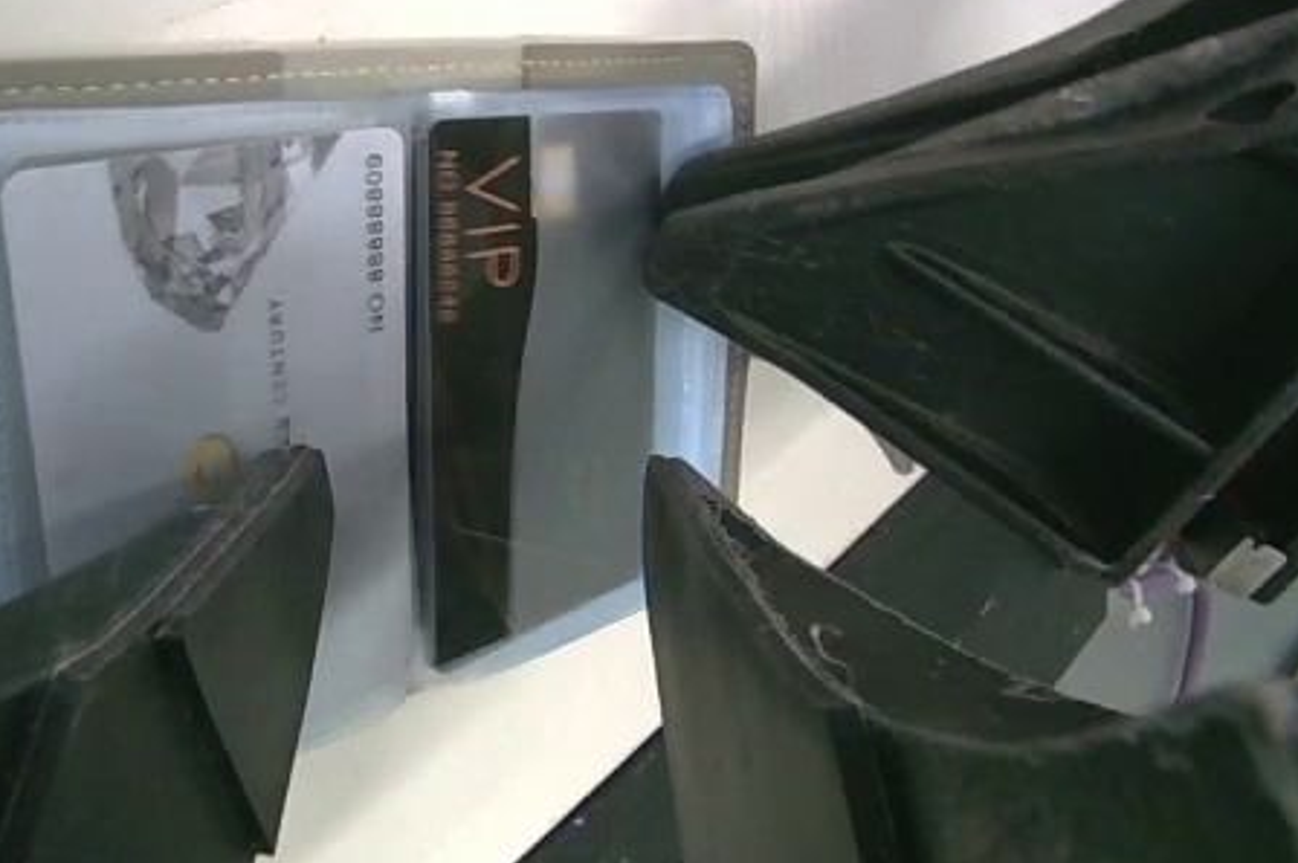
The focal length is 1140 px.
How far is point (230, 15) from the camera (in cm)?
14.4
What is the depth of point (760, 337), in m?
0.17
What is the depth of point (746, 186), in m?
0.19
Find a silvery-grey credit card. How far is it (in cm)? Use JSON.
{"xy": [540, 317], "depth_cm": 17.5}
